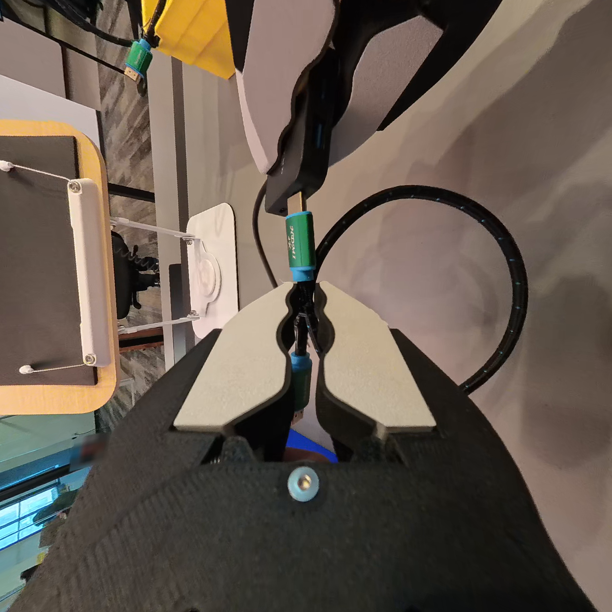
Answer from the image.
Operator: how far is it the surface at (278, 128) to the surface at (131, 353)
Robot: 4352 mm
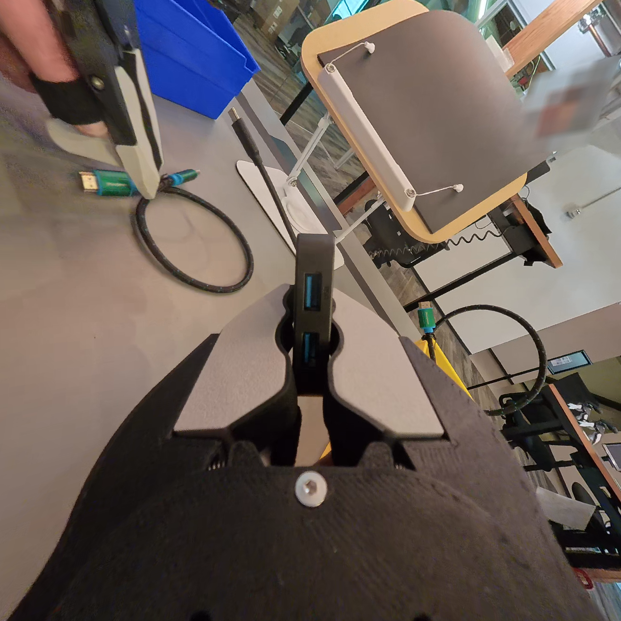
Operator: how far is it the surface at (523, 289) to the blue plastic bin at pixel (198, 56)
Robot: 4888 mm
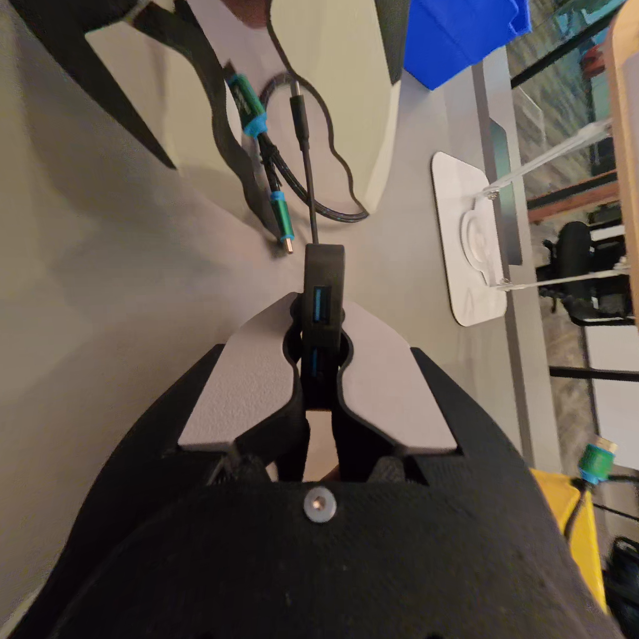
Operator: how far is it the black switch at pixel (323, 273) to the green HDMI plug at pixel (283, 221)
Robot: 118 mm
